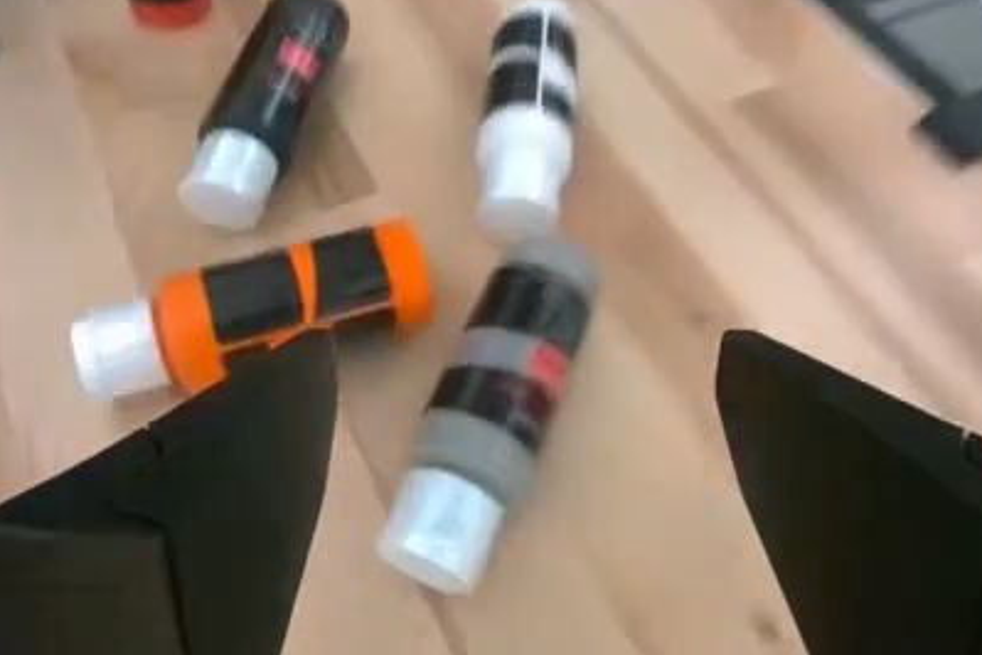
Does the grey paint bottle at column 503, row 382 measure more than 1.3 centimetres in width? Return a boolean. true
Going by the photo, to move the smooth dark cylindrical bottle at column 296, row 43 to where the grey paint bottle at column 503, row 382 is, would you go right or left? right
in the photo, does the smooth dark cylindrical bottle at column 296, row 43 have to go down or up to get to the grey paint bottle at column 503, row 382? down
